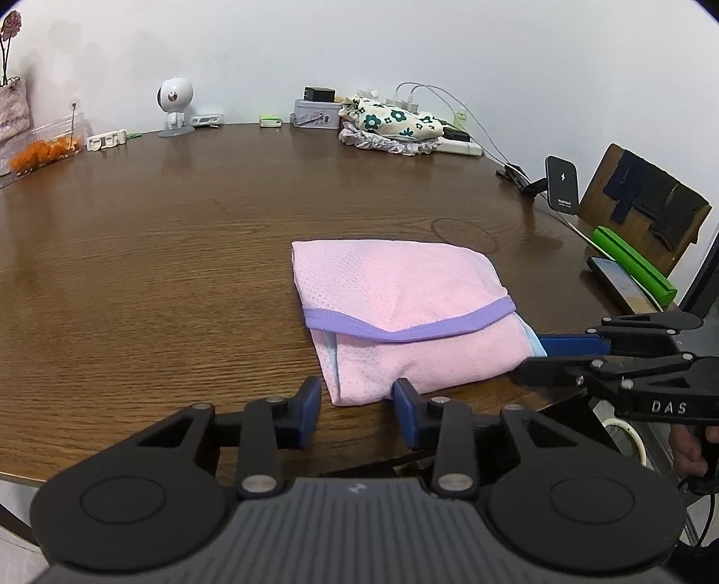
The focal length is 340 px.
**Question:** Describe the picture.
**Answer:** A folded pink cloth with a purple band lies on a brown wooden table in front of black gripper jaws, with another robot gripper at the right and assorted small items along the far edge.

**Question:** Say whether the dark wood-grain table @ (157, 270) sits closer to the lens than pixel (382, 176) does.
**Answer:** yes

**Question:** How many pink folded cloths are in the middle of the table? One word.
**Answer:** One

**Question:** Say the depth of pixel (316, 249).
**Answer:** 22.0 centimetres

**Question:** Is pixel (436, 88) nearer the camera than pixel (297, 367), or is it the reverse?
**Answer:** pixel (297, 367)

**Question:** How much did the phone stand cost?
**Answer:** Can't tell from the photo.

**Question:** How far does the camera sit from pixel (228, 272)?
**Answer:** 24.3 centimetres

